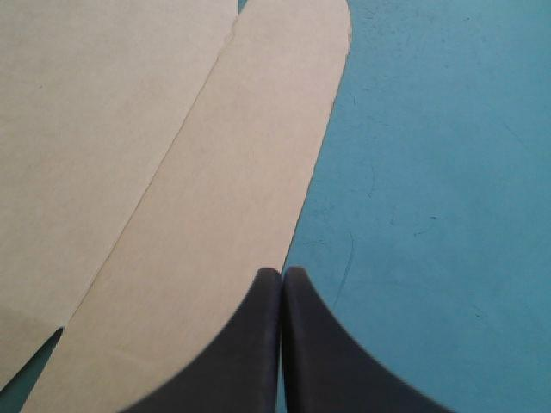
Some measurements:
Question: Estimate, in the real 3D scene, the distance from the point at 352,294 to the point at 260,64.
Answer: about 0.188 meters

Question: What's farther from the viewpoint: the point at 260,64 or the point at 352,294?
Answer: the point at 260,64

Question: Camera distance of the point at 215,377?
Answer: about 0.069 meters

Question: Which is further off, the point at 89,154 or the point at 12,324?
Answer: the point at 89,154

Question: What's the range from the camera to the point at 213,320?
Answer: about 0.230 meters

